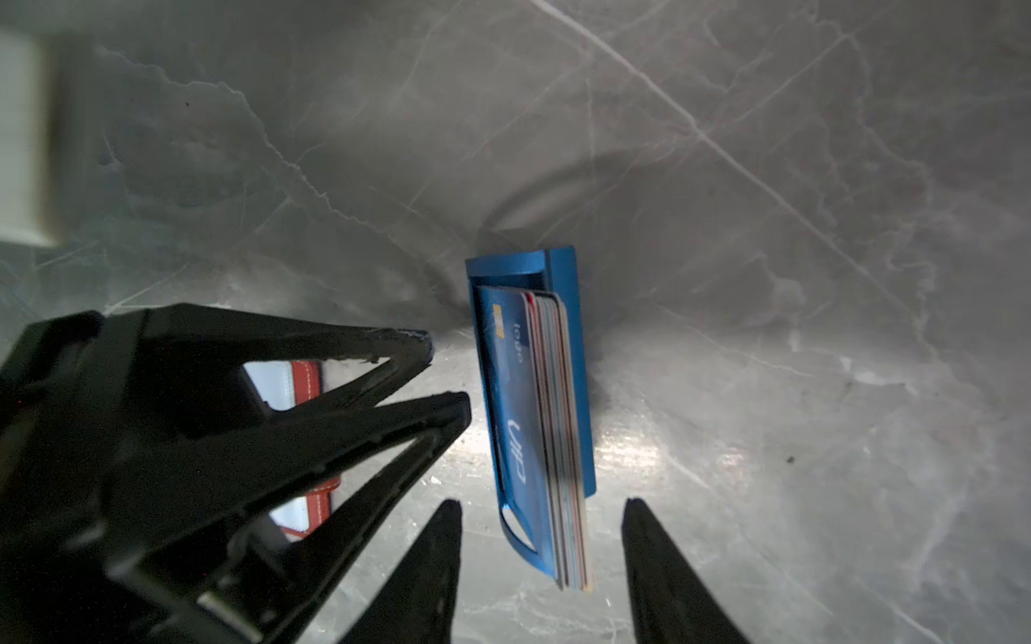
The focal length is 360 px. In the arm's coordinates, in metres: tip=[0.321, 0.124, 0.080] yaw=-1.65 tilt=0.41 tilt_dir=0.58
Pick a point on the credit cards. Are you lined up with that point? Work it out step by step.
Credit cards: pixel (552, 417)
Where the gripper would land: (547, 480)
Gap right in the picture ≈ 0.001 m
Gap up in the picture ≈ 0.019 m
Picture right, in the arm's axes = (cos(yaw), sin(yaw)) = (cos(-1.65), sin(-1.65)) = (-0.079, -0.997)
Picture up, in the arm's axes = (-sin(yaw), cos(yaw)) = (0.997, -0.079)
Move = gap right * picture right + gap up * picture up = 0.001 * (-0.079, -0.997) + 0.019 * (0.997, -0.079) = (0.019, -0.002) m
Target = tip + move = (0.321, 0.124) + (0.019, -0.002) = (0.340, 0.122) m
Length of the move = sqrt(0.019^2 + (-0.002)^2) = 0.019 m
Lined up (within 0.02 m)? 0.019 < 0.02, so yes
